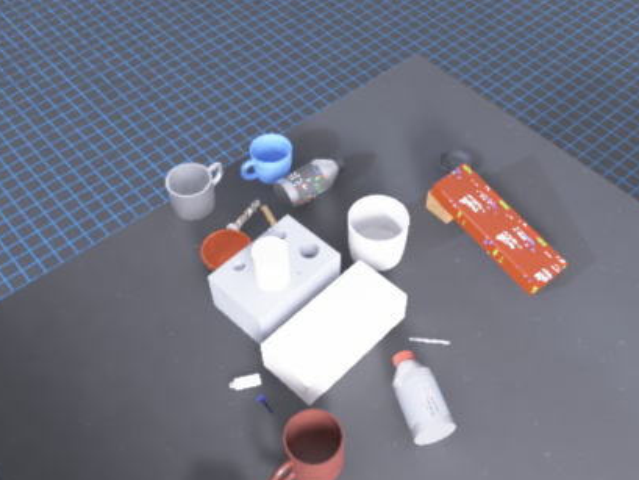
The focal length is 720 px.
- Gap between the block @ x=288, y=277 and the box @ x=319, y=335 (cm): 2
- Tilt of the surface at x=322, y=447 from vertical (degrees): 90
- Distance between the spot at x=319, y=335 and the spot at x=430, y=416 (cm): 19
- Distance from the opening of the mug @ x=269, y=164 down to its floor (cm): 5
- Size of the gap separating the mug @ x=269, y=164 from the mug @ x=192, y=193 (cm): 3
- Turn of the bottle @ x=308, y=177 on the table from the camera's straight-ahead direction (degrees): 53
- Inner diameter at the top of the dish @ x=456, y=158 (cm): 6
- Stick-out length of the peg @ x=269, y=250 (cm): 6
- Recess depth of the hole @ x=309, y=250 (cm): 3
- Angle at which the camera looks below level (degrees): 52
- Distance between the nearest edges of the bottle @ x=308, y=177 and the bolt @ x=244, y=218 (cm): 3
